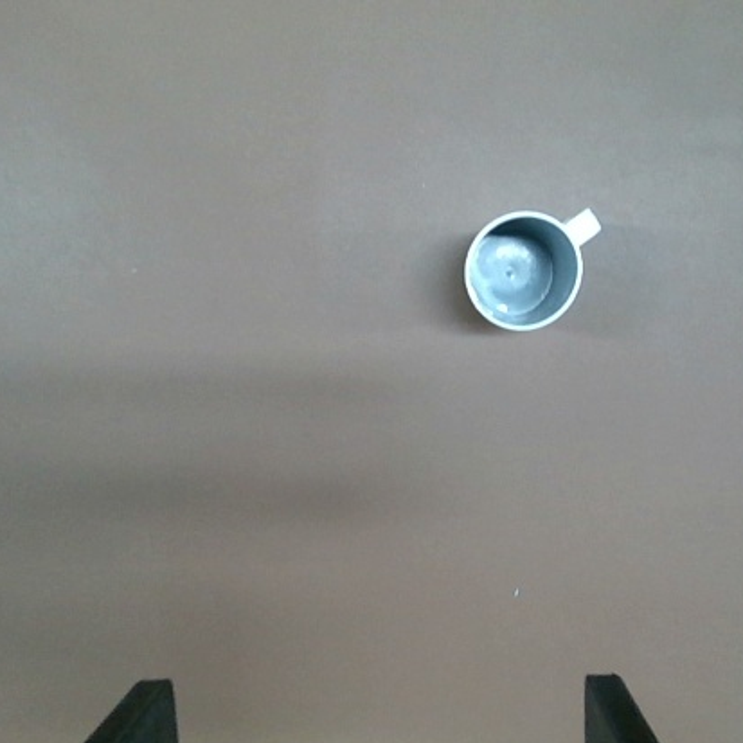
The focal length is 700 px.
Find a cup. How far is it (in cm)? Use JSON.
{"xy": [522, 265], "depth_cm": 57.9}
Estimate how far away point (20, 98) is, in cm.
56.3
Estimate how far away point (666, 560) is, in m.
0.640
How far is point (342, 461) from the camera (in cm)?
62.5
